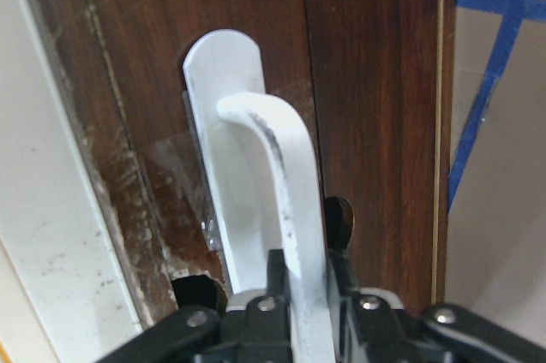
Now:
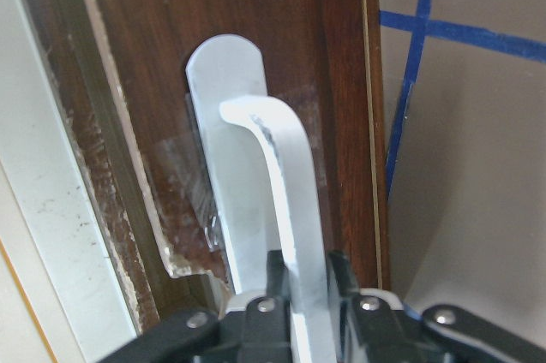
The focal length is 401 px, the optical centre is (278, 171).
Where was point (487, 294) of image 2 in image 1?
out of view
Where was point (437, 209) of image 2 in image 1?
[517, 228]
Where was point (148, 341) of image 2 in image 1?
on the gripper
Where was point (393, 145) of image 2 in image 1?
[461, 152]
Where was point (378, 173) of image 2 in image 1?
[441, 185]
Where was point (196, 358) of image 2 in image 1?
on the gripper
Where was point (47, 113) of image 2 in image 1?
[54, 130]
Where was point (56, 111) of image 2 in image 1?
[67, 127]
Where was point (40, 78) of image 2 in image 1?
[43, 77]
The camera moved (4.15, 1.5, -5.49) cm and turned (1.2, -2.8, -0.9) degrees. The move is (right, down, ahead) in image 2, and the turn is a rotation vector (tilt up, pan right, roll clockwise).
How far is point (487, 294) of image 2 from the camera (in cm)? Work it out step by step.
In image 1: out of view, so can't triangulate
Estimated depth ≈ 28.3 cm
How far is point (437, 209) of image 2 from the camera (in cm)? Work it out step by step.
In image 1: (517, 228)
Lens distortion: small
Without the rotation = (517, 228) rotated by (-1.2, 2.8, 0.9) degrees = (544, 243)
Shift in x = 544 − 437 = 107 px
Pixels from centre = 544 − 278 = 266 px
Depth = (focal length × move right − pixels from centre × move ahead) ÷ shift = (401 × 4.15 − 266 × (-5.49)) ÷ 107 = (1664.15 − (-1460.34)) ÷ 107 = 3124.49 ÷ 107 = 29.2 cm
